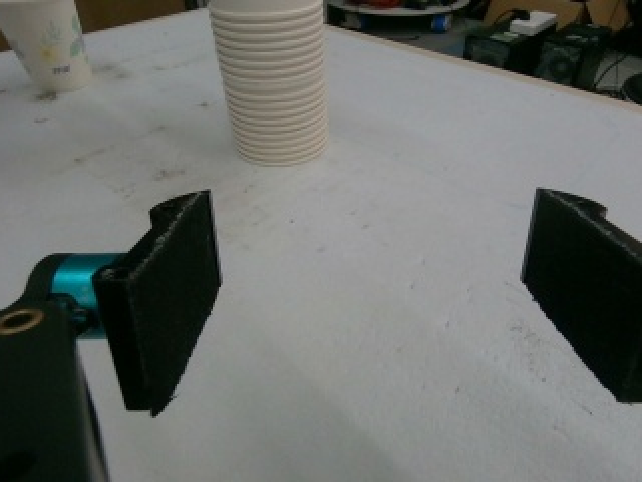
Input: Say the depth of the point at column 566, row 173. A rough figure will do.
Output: About 293 mm from the camera.
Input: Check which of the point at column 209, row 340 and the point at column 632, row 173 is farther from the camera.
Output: I'd go with the point at column 632, row 173.
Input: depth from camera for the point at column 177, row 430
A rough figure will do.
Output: Depth: 168 mm.
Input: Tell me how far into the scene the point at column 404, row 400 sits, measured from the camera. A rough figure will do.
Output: About 173 mm from the camera.
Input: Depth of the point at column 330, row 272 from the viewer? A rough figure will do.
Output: It's 230 mm away.
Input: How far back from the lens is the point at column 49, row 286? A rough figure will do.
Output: Looks like 81 mm.
